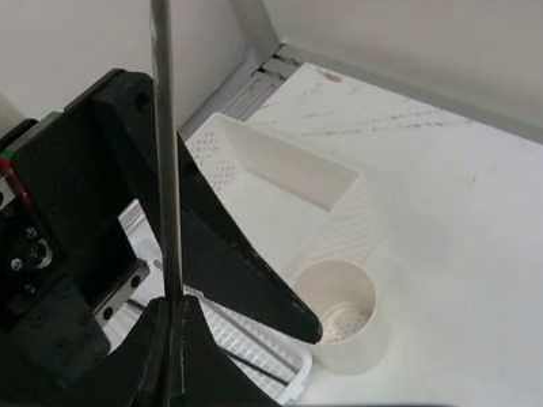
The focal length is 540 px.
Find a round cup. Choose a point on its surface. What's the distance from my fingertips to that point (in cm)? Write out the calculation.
Where the fingertips would meet: at (176, 309), depth: about 14.9 cm
Round cup: at (335, 289), depth: about 46.8 cm
Forward = object depth - fingertip depth = 46.8 - 14.9 = 31.9 cm
Right of the fingertips: about 12.8 cm
Down from the fingertips: about 2.4 cm
Distance = sqrt(forward^2 + right^2 + down^2) = sqrt(31.9^2 + 12.8^2 + 2.4^2) = 34.5 cm
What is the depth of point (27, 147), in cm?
17.6
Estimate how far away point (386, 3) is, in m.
0.566
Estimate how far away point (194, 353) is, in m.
0.101
